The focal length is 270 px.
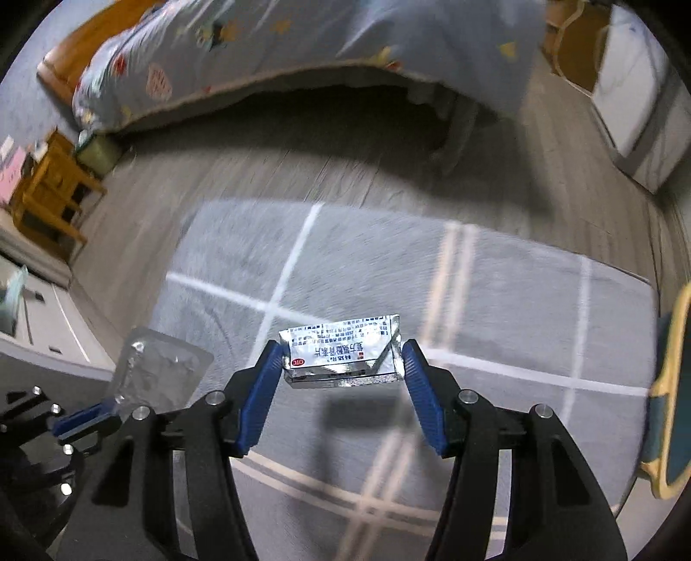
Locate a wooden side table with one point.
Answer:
[47,181]

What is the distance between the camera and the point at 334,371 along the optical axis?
0.12m

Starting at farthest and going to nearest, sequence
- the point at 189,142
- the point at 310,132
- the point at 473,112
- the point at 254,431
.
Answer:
the point at 189,142 → the point at 310,132 → the point at 473,112 → the point at 254,431

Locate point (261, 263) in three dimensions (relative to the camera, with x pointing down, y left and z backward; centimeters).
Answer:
(-1.6, 6.9, -22.1)

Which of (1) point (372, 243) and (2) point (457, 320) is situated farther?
(1) point (372, 243)

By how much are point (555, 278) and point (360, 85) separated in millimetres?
502

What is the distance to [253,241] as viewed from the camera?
23.0cm

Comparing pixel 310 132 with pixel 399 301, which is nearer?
pixel 399 301

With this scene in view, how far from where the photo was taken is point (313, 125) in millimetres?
623

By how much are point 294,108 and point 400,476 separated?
871 millimetres

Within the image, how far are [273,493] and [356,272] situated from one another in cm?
18.8

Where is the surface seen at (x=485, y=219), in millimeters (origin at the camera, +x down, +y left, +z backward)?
(-120, -272, -441)

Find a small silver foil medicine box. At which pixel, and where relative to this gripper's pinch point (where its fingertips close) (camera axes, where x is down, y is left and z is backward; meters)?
[343,354], offset (-0.003, 0.001, 0.008)

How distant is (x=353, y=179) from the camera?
52.7 cm

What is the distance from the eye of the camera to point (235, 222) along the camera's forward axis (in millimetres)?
243

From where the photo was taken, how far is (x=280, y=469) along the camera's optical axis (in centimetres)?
15.9

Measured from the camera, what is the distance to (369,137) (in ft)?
1.86

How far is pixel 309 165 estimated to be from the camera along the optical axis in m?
0.57

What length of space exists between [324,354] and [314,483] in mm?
117

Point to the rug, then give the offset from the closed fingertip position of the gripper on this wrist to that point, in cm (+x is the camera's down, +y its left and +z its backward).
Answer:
(496,302), offset (-2.2, -11.3, -4.3)
